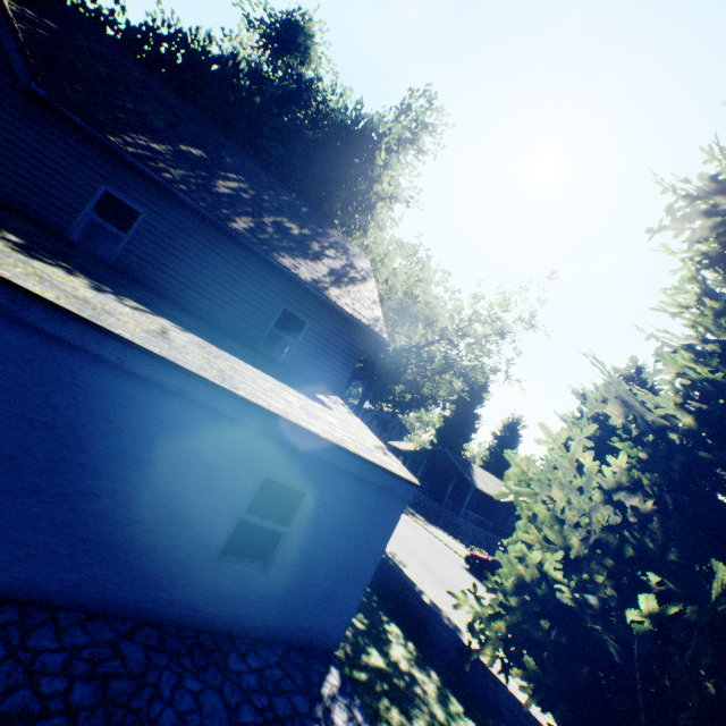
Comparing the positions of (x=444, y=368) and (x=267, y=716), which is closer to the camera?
(x=267, y=716)

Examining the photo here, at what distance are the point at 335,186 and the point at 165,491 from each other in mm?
20675

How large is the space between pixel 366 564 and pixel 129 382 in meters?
5.31

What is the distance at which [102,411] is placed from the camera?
4781 mm

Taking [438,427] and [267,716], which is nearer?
[267,716]

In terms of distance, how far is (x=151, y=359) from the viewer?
4.94m

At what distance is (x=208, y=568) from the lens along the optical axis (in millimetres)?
5609

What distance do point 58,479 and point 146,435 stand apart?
3.55 feet

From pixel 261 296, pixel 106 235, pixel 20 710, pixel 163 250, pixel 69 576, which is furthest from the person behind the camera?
pixel 106 235

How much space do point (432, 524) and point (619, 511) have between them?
1043 inches

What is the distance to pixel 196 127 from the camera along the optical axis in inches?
504

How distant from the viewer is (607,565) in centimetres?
515

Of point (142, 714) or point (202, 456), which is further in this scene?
point (202, 456)

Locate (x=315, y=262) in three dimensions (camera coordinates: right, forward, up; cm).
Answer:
(-161, 1241, 343)

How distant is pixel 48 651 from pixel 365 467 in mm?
4675

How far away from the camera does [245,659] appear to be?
18.1 feet

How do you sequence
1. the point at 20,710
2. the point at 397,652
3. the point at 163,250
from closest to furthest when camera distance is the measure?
the point at 20,710 → the point at 397,652 → the point at 163,250

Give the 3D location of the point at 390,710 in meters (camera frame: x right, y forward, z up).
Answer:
(0.47, 6.11, -5.85)

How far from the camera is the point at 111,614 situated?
5.04 meters

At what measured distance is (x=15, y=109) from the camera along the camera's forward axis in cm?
771

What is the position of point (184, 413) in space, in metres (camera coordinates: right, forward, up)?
(-2.58, 5.25, -0.73)

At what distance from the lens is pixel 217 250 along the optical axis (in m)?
9.84

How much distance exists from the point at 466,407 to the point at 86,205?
4905 cm
